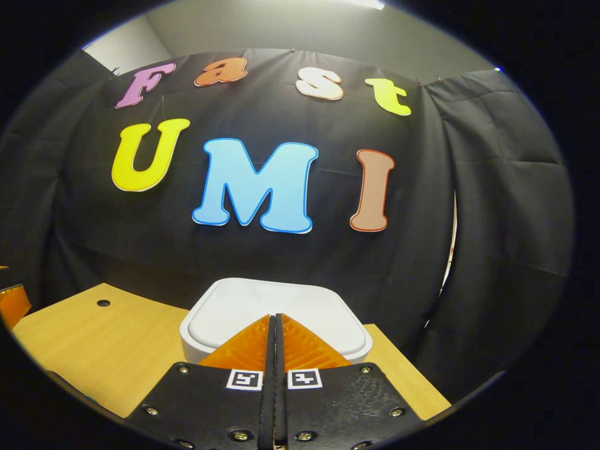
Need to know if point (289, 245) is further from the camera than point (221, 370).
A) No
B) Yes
B) Yes
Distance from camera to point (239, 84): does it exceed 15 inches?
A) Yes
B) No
A) Yes
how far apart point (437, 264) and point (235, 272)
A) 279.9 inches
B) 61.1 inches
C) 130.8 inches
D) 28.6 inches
D) 28.6 inches
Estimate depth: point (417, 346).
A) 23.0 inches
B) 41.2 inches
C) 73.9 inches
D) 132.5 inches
A) 23.0 inches
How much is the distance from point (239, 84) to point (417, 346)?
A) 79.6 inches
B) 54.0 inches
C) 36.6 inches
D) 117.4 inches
B) 54.0 inches
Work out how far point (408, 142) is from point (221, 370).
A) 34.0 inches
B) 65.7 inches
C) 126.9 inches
A) 34.0 inches
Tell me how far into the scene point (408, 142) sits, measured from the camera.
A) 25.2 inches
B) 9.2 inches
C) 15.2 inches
A) 25.2 inches
